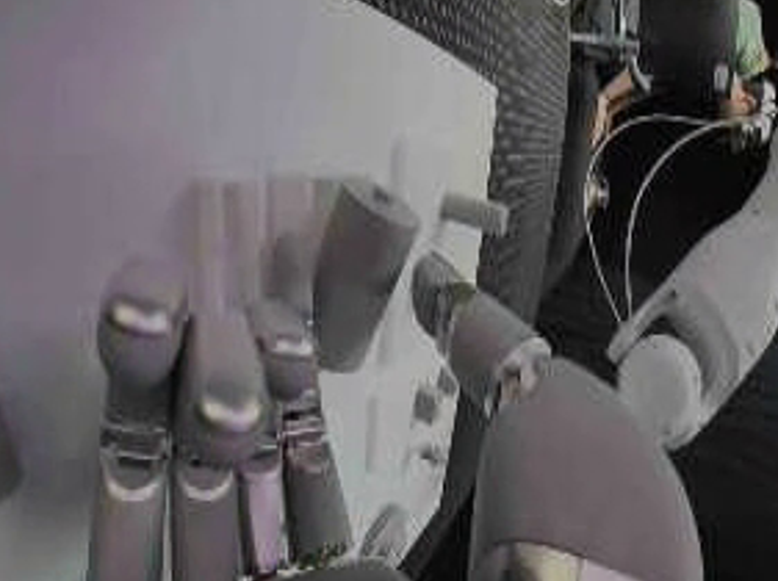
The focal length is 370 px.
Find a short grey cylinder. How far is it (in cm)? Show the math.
Pixel: (372, 231)
Edge pixels: (318, 265), (391, 291)
Size in pixels = sqrt((391 - 318)^2 + (291 - 265)^2) = 77 px
True size: about 2.9 cm
Distance from the camera = focal length * true size / size in pixels = 370 * 2.9 / 77 = 13.9 cm
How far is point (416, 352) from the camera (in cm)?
25.8
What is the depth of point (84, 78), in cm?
7.4
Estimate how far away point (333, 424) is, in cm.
20.4
